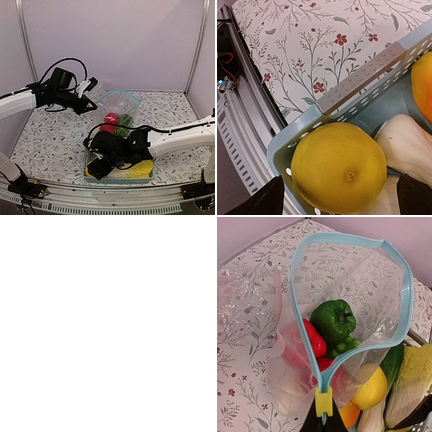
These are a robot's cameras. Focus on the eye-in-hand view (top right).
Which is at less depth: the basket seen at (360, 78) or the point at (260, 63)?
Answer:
the basket seen at (360, 78)
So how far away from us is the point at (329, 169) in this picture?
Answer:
87 mm
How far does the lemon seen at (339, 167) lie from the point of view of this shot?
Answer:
86 mm
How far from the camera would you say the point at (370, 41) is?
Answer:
191 mm
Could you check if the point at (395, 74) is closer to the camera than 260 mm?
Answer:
yes
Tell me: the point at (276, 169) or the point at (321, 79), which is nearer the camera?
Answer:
the point at (276, 169)
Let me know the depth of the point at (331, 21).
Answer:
213 mm
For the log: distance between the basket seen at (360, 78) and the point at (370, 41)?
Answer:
118 mm
